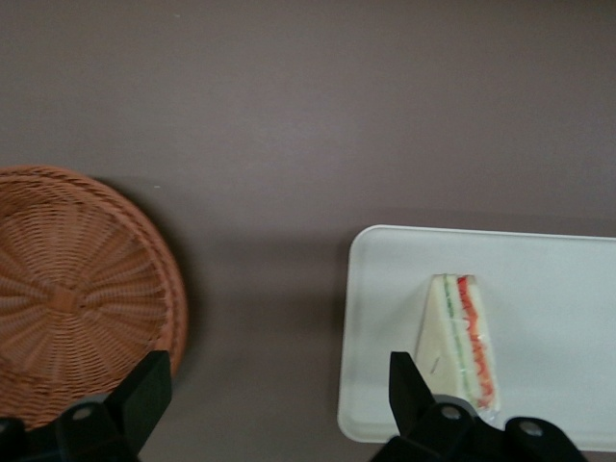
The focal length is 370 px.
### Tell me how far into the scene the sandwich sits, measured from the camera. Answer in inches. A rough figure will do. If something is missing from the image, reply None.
15 in

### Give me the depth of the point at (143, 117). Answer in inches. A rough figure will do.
16 in

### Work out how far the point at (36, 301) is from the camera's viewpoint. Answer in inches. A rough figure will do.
16 in

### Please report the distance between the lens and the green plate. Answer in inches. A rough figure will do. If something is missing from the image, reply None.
None

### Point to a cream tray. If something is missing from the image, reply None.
(558, 289)

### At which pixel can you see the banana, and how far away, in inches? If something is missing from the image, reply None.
None

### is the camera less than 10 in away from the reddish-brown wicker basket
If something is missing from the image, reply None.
No

